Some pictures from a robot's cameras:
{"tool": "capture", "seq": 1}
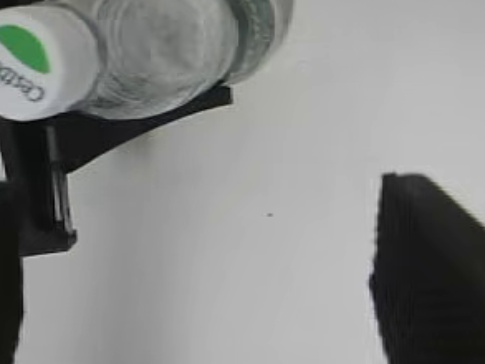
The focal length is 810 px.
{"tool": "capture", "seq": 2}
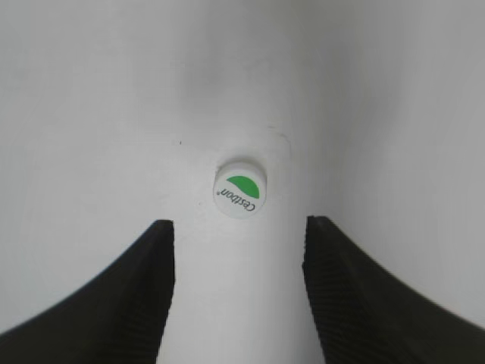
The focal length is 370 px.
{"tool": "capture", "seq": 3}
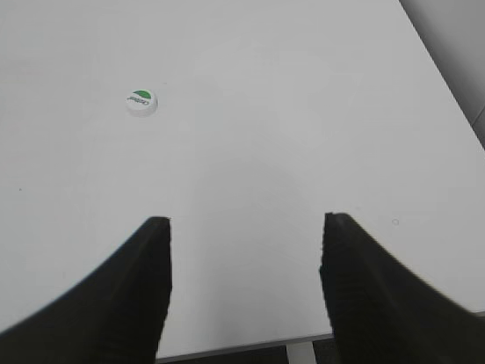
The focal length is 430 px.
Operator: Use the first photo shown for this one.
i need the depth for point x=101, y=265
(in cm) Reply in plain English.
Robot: I'd estimate 42.6 centimetres.
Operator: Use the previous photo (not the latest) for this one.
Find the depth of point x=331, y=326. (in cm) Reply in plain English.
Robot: I'd say 9.4 centimetres.
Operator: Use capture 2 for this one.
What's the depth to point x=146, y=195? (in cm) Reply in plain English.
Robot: Close to 21.6 centimetres.
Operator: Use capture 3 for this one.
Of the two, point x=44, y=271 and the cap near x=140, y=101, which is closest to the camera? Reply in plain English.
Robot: I'd say point x=44, y=271.
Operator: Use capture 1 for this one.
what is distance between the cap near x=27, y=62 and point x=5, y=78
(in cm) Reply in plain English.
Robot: About 0.8 centimetres.
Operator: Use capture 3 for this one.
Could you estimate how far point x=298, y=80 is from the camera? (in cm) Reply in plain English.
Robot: It's roughly 48.0 centimetres from the lens.
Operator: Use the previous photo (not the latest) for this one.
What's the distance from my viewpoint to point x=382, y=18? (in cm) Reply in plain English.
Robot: 18.5 centimetres, roughly.
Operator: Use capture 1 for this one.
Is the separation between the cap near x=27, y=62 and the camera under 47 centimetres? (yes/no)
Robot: Yes
